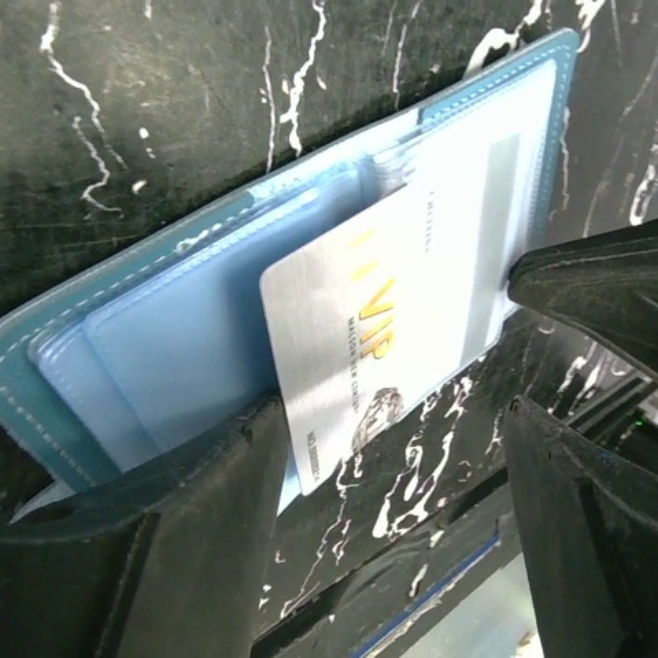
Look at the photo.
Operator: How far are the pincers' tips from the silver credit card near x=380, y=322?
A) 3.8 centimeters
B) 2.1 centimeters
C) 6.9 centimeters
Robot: B) 2.1 centimeters
